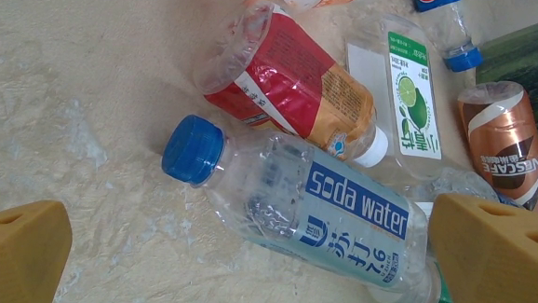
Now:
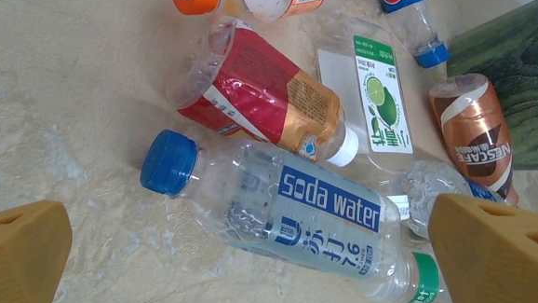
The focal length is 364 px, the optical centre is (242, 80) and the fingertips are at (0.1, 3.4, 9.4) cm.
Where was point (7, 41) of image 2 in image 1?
[33, 10]
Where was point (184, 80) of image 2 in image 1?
[214, 64]
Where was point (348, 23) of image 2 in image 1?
[382, 19]
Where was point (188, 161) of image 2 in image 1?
[214, 150]
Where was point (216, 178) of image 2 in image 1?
[238, 170]
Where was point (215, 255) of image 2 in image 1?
[232, 249]
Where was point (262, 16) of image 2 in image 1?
[297, 4]
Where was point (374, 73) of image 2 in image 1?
[407, 72]
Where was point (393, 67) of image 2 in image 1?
[426, 68]
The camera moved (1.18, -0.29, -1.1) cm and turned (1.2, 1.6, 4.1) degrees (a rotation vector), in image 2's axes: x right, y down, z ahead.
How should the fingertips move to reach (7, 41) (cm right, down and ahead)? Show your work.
Same point in image 1: (33, 10)
Lens distortion: small
With the camera's turn undone = (33, 10) rotated by (-1.2, -1.6, -4.1) degrees = (16, 32)
Shift in x = 16 - 7 = 9 px, too small to triangulate
Estimated depth ≈ 19.0 cm
Right of the camera = (x - centre x) * depth / focal length = (7 - 242) * 19.0 / 364 = -12.3 cm
Down from the camera = (y - centre y) * depth / focal length = (41 - 80) * 19.0 / 364 = -2.0 cm
Offset = (right, down, depth) - fingertips = (-12.3, -2.0, 19.0) - (0.1, 3.4, 9.4) = (-12.4, -5.4, 9.6) cm
Would closing now pinch that exact spot? no
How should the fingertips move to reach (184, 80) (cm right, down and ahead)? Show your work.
Same point in image 1: (214, 64)
Lens distortion: small
With the camera's turn undone = (214, 64) rotated by (-1.2, -1.6, -4.1) degrees = (203, 74)
Shift in x = 203 - 184 = 19 px
Pixels from centre = 203 - 242 = -39 px
Depth = (focal length * move right - pixels from centre * move ahead) / shift = (364 * 1.18 - (-39) * (-1.1)) / 19 = (429.52 - 42.9) / 19 = 386.62 / 19 = 20.3 cm
Right of the camera = (x - centre x) * depth / focal length = (184 - 242) * 20.3 / 364 = -3.2 cm
Down from the camera = (y - centre y) * depth / focal length = (80 - 80) * 20.3 / 364 = 0.0 cm
Offset = (right, down, depth) - fingertips = (-3.2, 0.0, 20.3) - (0.1, 3.4, 9.4) = (-3.3, -3.4, 10.9) cm
Would closing now pinch that exact spot? no
